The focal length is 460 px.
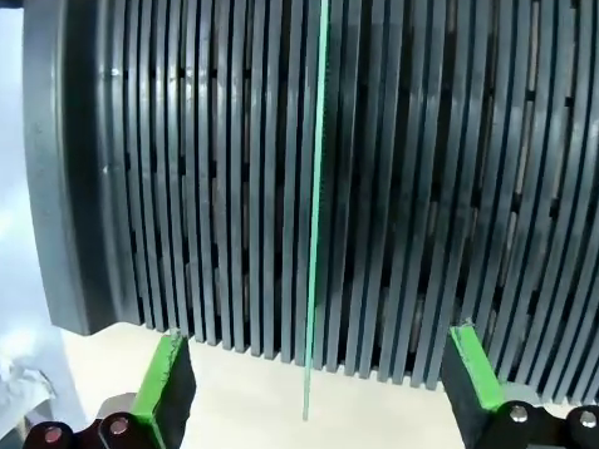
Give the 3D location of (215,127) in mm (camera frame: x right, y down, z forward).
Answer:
(-36, -41, 189)

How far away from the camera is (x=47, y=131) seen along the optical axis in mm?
186

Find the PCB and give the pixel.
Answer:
(318, 183)

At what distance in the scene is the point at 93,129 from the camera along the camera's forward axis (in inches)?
7.87

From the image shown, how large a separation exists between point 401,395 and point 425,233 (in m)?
0.095

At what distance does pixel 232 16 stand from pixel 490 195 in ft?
0.409

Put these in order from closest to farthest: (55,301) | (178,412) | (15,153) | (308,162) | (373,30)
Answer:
(178,412) → (373,30) → (308,162) → (55,301) → (15,153)

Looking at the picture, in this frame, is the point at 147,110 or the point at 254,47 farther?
the point at 147,110

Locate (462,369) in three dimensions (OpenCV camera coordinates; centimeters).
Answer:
(4.5, 4.1, 11.6)

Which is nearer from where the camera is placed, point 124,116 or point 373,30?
point 373,30

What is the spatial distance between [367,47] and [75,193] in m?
0.147

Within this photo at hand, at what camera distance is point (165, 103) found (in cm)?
19.0

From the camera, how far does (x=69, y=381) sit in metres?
1.648

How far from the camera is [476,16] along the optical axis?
0.144 meters

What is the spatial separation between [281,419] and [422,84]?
7.72 inches

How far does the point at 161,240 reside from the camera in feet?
0.695

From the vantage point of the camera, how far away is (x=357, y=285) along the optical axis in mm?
190

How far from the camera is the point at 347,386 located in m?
0.226
